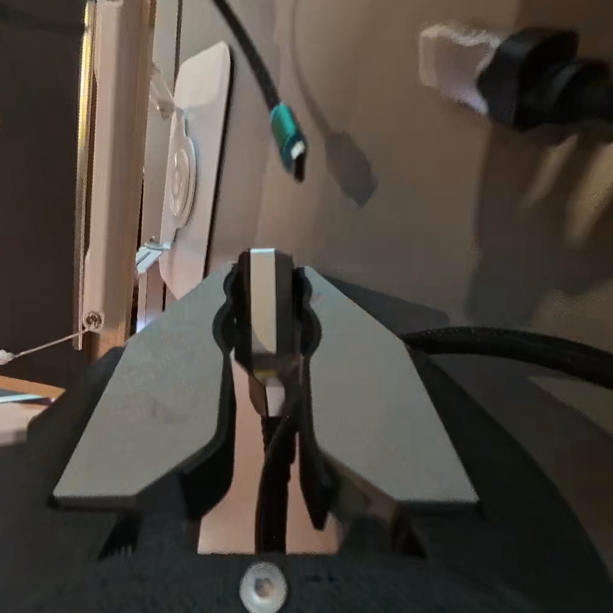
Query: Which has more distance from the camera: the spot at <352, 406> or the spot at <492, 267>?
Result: The spot at <492, 267>
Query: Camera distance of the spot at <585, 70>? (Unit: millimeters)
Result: 94 mm
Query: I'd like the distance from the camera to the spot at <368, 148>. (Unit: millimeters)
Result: 173 mm
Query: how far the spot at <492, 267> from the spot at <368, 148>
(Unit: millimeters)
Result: 78 mm
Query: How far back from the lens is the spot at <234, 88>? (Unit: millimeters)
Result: 295 mm
